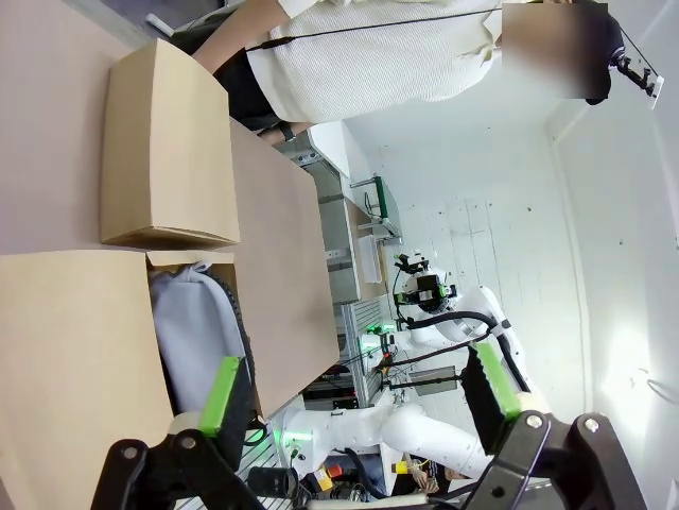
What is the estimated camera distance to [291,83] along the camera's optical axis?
2.399 ft

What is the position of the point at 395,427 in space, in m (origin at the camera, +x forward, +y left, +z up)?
(0.916, -0.143, -0.427)

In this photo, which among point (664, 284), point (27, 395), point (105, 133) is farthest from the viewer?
point (664, 284)

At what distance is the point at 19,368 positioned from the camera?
18.9cm

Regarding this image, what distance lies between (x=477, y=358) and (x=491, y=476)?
5.4cm

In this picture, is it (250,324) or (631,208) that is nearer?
(250,324)

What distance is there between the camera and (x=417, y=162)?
136.71 inches

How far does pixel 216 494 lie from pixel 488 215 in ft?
11.327

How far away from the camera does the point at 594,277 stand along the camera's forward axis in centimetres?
258.5

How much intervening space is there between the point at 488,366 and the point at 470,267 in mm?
3311

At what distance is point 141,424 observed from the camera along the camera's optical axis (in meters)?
0.292

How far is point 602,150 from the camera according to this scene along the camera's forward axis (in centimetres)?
221.1

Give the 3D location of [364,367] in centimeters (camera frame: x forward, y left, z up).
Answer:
(213.7, -14.4, -60.6)

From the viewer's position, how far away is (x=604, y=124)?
209.7 cm

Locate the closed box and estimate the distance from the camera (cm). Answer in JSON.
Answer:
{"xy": [159, 148], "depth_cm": 37.6}

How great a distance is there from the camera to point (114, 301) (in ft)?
0.959

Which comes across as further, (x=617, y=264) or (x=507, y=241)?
(x=507, y=241)

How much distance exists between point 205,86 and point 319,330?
75.6cm
